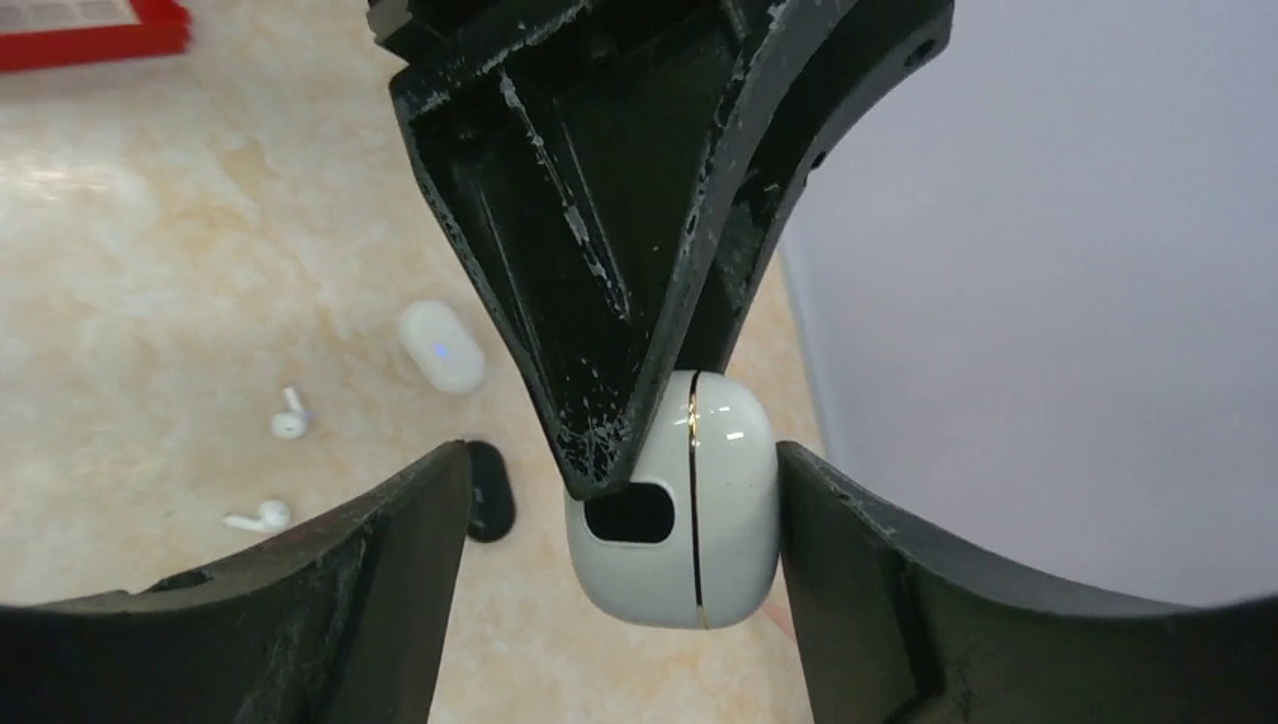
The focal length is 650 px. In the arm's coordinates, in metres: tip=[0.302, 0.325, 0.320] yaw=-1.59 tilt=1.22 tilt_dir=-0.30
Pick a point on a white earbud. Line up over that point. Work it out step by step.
White earbud: at (241, 521)
Going straight down, the gripper lands at: (622, 456)
Error right in the image ≈ -0.040 m
Error up in the image ≈ -0.010 m
Image right, in the arm's axes = (cos(yaw), sin(yaw)) = (cos(-1.59), sin(-1.59)) = (-0.019, -1.000)
Image up, in the arm's axes = (-sin(yaw), cos(yaw)) = (1.000, -0.019)
Move = error right × image right + error up × image up = -0.040 × (-0.019, -1.000) + (-0.010) × (1.000, -0.019) = (-0.009, 0.040) m
Goal = tip + move = (0.302, 0.325) + (-0.009, 0.040) = (0.293, 0.365) m
Length of the move = √((-0.009)² + 0.040²) = 0.041 m
Lined up already (within 0.02 m)? 0.041 ≥ 0.02, so no
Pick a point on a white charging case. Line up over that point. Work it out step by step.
White charging case: at (672, 542)
Going straight down, the gripper lands at: (622, 456)
Error right in the image ≈ -0.005 m, ignoring height (the point only appears right of the landing spot because of the viewpoint)
Error up in the image ≈ -0.018 m
Image right, in the arm's axes = (cos(yaw), sin(yaw)) = (cos(-1.59), sin(-1.59)) = (-0.019, -1.000)
Image up, in the arm's axes = (-sin(yaw), cos(yaw)) = (1.000, -0.019)
Move = error right × image right + error up × image up = -0.005 × (-0.019, -1.000) + (-0.018) × (1.000, -0.019) = (-0.018, 0.005) m
Goal = tip + move = (0.302, 0.325) + (-0.018, 0.005) = (0.284, 0.330) m
Length of the move = √((-0.018)² + 0.005²) = 0.019 m
Lined up already (within 0.02 m)? 0.019 < 0.02, so yes
